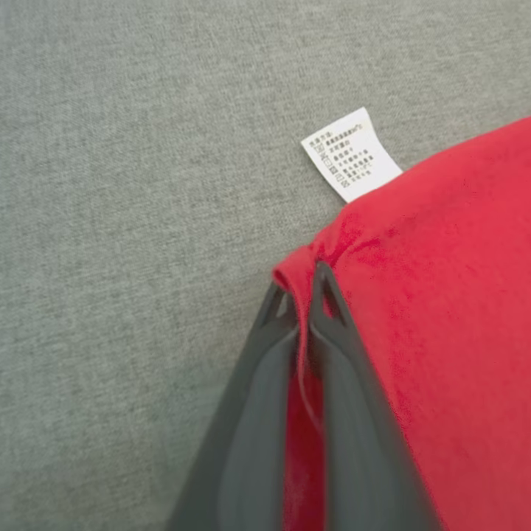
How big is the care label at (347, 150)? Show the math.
Actual span ≈ 2.9 cm
Endpoints: (331, 123), (371, 190)
Span in the image = √((371 - 331)² + (190 - 123)²) = 78 px
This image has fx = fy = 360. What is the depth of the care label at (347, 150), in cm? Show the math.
Distance from the camera = focal length × actual span / span in the image = 360 × 2.9 / 78 = 13.4 cm
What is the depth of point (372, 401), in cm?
6.4
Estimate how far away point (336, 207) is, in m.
0.122
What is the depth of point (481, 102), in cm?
14.0
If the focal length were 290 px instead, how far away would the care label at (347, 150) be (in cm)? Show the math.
Distance from the camera = focal length × actual span / span in the image = 290 × 2.9 / 78 = 10.8 cm
